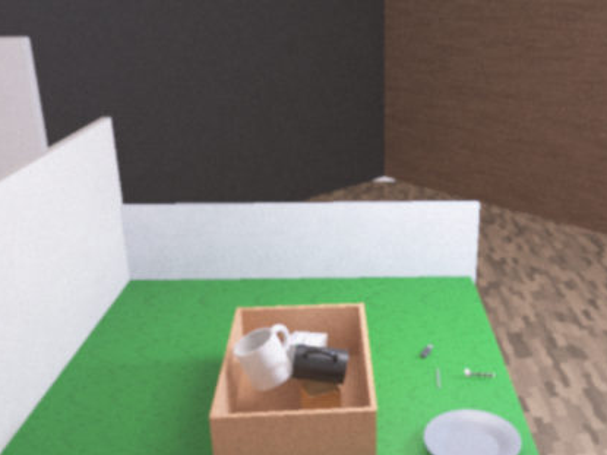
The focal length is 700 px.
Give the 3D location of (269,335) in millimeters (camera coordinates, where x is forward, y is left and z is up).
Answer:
(1287, 59, -200)

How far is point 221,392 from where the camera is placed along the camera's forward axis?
1.176m

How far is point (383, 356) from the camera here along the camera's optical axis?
1.478 meters

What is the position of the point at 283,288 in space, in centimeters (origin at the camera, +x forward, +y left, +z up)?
(182.5, 5.0, -16.2)

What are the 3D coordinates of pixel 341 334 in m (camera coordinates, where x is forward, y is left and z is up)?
(1.467, -0.082, -0.227)

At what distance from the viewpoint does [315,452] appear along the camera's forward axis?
1122 mm

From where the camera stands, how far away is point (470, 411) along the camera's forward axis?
123.8 centimetres

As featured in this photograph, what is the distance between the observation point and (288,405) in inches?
52.04

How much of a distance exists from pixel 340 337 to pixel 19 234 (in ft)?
2.108

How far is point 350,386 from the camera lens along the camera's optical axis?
137.0cm

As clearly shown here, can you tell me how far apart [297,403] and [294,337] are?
13.1cm

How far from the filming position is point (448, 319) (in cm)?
161.9

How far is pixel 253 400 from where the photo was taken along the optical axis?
4.421ft

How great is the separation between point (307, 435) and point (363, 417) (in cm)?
9.3

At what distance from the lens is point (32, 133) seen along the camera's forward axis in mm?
2505
